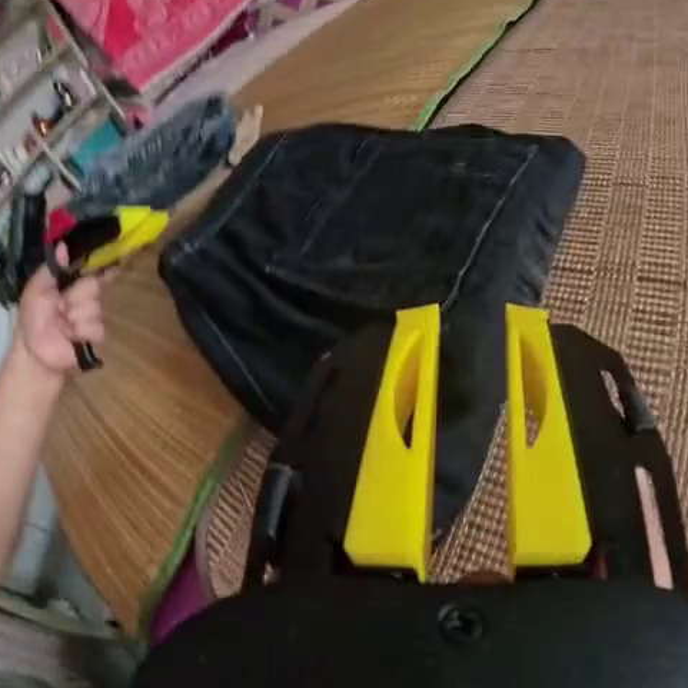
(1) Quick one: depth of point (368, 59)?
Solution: approximately 770 millimetres
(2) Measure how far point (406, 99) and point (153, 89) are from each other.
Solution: approximately 2044 millimetres
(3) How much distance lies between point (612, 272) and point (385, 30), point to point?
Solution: approximately 991 millimetres
